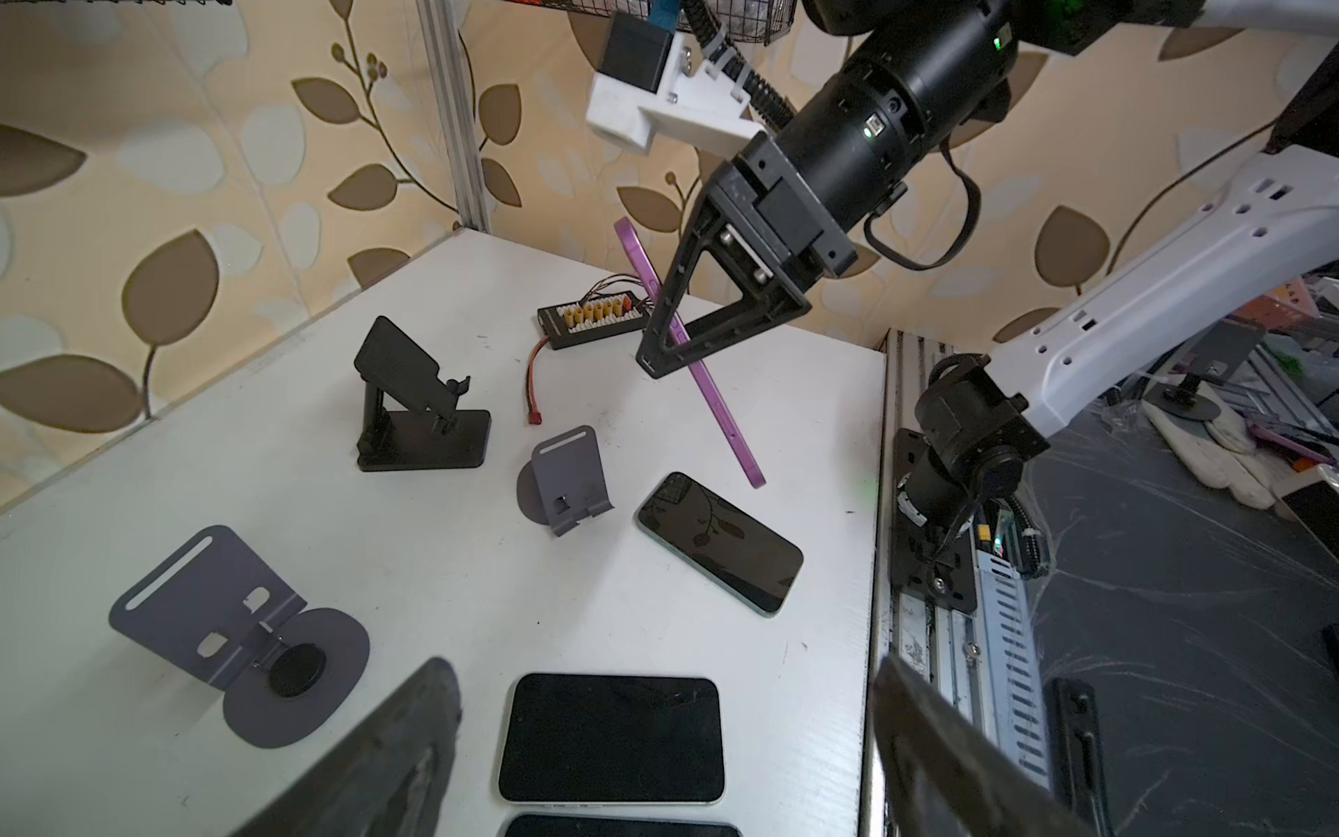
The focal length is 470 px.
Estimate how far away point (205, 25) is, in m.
0.447
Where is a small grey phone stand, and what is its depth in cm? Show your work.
Pixel: (216, 614)
Endpoints: (163, 562), (334, 710)
Size in the image = √((334 - 163)² + (710 - 562)²) = 226 px
Physical size ≈ 14.1 cm
Depth = focal length × physical size / size in the image = 470 × 14.1 / 226 = 29.3 cm
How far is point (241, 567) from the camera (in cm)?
28.2
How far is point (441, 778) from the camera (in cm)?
8.8
